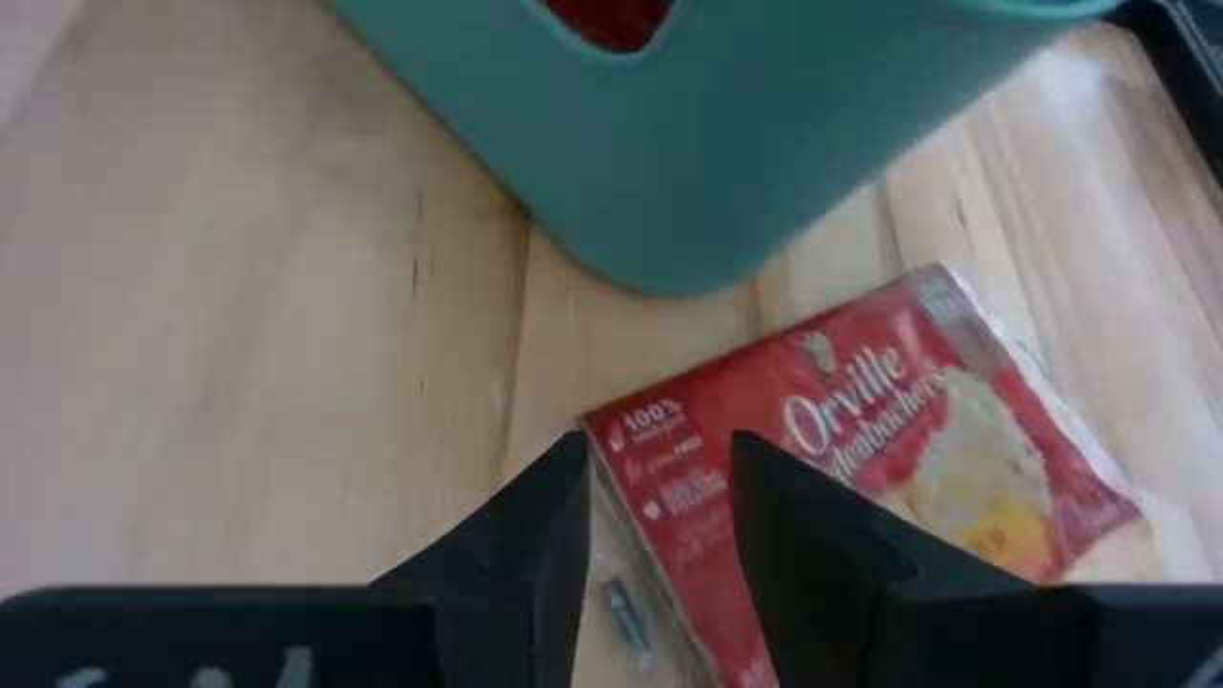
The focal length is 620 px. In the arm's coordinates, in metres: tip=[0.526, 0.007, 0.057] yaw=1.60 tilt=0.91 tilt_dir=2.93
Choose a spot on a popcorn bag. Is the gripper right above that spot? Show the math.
Popcorn bag: at (885, 390)
Going straight down, the gripper lands at: (581, 529)
Error right in the image ≈ 0.090 m
Error up in the image ≈ 0.043 m
Image right, in the arm's axes = (cos(yaw), sin(yaw)) = (cos(1.60), sin(1.60)) = (-0.029, 1.000)
Image up, in the arm's axes = (-sin(yaw), cos(yaw)) = (-1.000, -0.029)
Move = error right * image right + error up * image up = 0.090 * (-0.029, 1.000) + 0.043 * (-1.000, -0.029) = (-0.046, 0.089) m
Goal = tip + move = (0.526, 0.007) + (-0.046, 0.089) = (0.480, 0.096) m
Length of the move = sqrt((-0.046)^2 + 0.089^2) = 0.100 m
Lined up (within 0.02 m)? 0.100 >= 0.02, so no
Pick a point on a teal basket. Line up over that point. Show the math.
Teal basket: at (677, 150)
Going straight down, the gripper lands at: (581, 529)
Error right in the image ≈ 0.001 m
Error up in the image ≈ 0.063 m
Image right, in the arm's axes = (cos(yaw), sin(yaw)) = (cos(1.60), sin(1.60)) = (-0.029, 1.000)
Image up, in the arm's axes = (-sin(yaw), cos(yaw)) = (-1.000, -0.029)
Move = error right * image right + error up * image up = 0.001 * (-0.029, 1.000) + 0.063 * (-1.000, -0.029) = (-0.063, -0.001) m
Goal = tip + move = (0.526, 0.007) + (-0.063, -0.001) = (0.463, 0.006) m
Length of the move = sqrt((-0.063)^2 + (-0.001)^2) = 0.063 m
Lined up before moving (within 0.02 m)? 0.063 >= 0.02, so no
